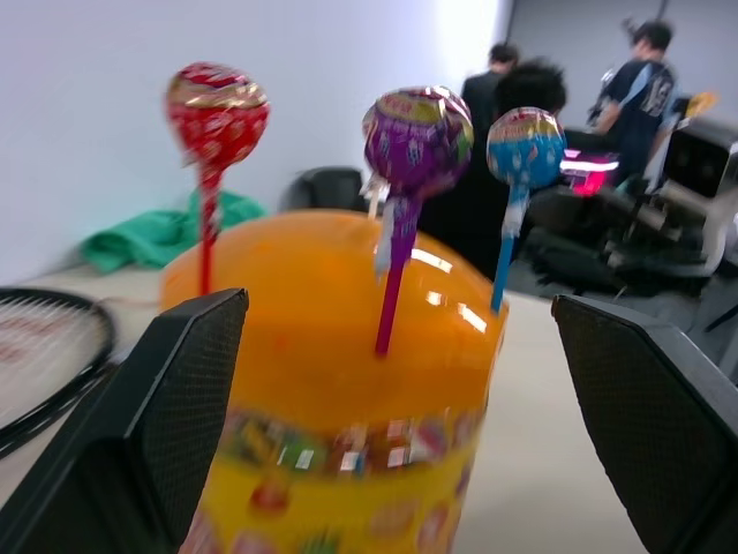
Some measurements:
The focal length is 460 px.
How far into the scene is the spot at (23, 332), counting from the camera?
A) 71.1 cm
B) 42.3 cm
B) 42.3 cm
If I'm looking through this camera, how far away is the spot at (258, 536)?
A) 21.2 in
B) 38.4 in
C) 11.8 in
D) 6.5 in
D) 6.5 in
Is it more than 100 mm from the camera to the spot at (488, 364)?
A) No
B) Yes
B) Yes
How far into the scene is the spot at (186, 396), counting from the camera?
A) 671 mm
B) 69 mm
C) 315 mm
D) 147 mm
B) 69 mm
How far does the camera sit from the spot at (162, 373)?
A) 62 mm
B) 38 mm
A) 62 mm
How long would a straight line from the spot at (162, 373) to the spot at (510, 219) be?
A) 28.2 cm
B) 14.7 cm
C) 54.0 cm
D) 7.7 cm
B) 14.7 cm
